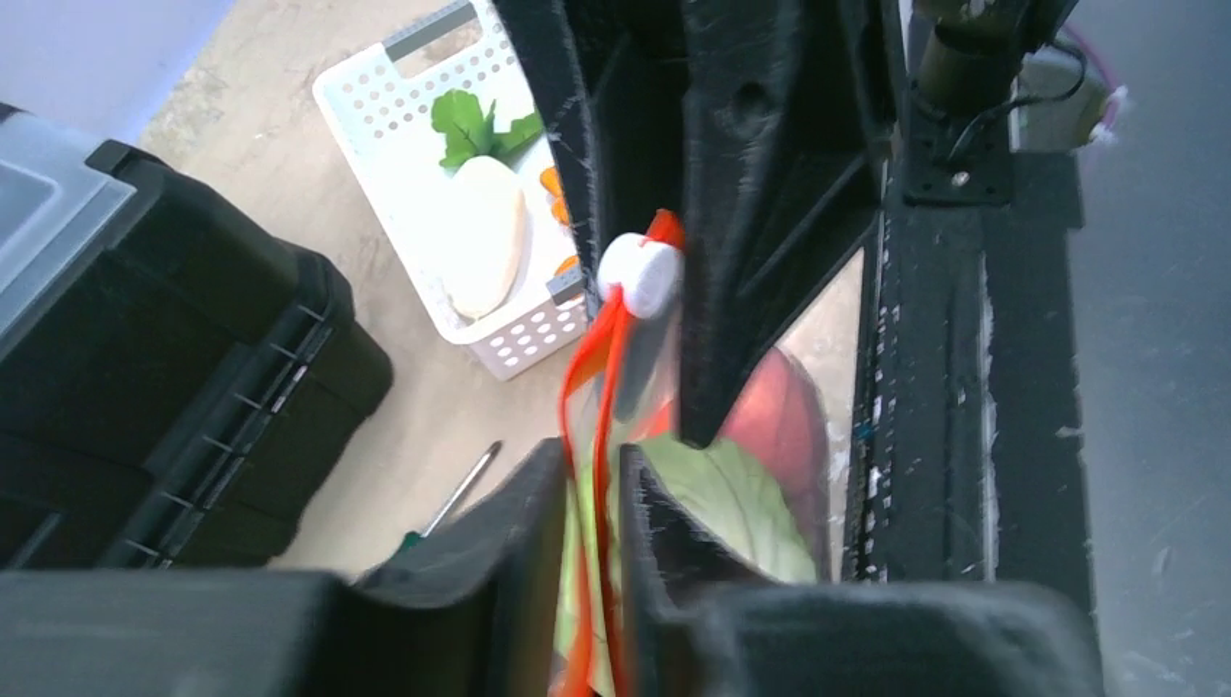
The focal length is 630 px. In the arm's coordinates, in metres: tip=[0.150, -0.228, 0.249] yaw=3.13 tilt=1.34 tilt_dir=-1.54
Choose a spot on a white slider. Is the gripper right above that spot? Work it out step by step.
White slider: pixel (639, 265)
Going straight down, the gripper lands at: (688, 593)
Offset right in the picture ≈ 0.017 m, after correcting for the viewing angle (in raw pixels, the point is left of the landing spot)
Offset up in the picture ≈ 0.028 m
Picture right, in the arm's axes = (cos(yaw), sin(yaw)) = (cos(3.13), sin(3.13)) = (-1.000, 0.012)
Picture up, in the arm's axes = (-sin(yaw), cos(yaw)) = (-0.012, -1.000)
Move = offset right × picture right + offset up × picture up = 0.017 × (-1.000, 0.012) + 0.028 × (-0.012, -1.000) = (-0.017, -0.028) m
Target = tip + move = (0.150, -0.228) + (-0.017, -0.028) = (0.133, -0.256) m
Distance to move = √((-0.017)² + (-0.028)²) = 0.033 m
Lined up (within 0.02 m)? 0.033 ≥ 0.02, so no
